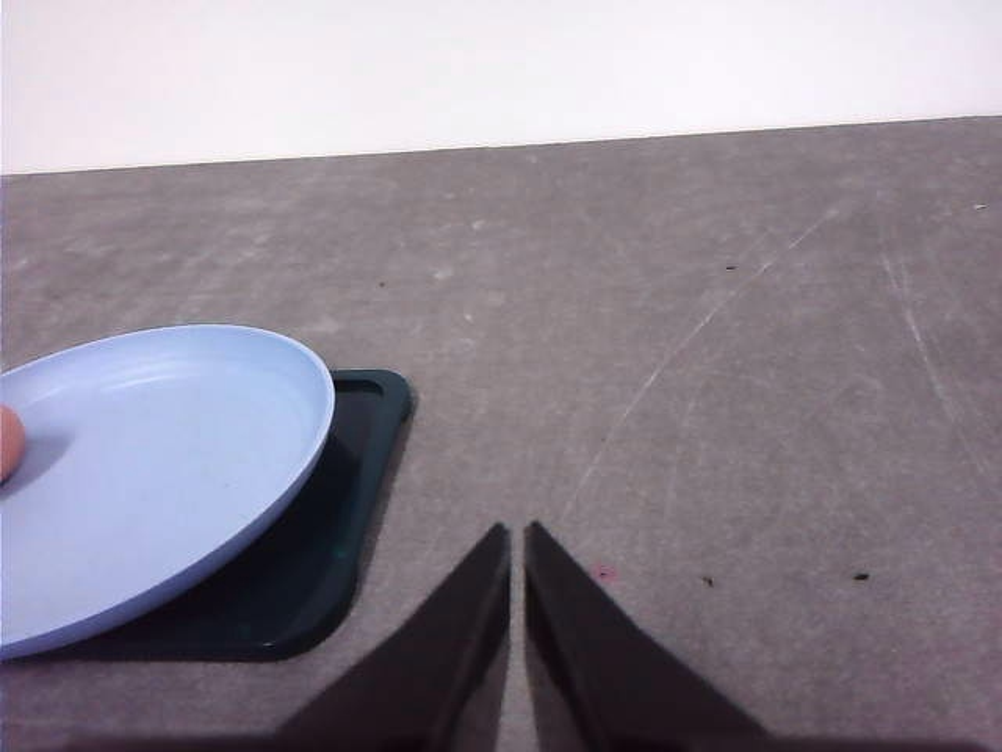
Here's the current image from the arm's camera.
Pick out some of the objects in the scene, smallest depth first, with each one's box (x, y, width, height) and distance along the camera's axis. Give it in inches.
- black tray: [38, 370, 374, 291]; 10.1 in
- orange round object: [0, 406, 25, 77]; 12.0 in
- light blue oval plate: [0, 324, 335, 336]; 12.5 in

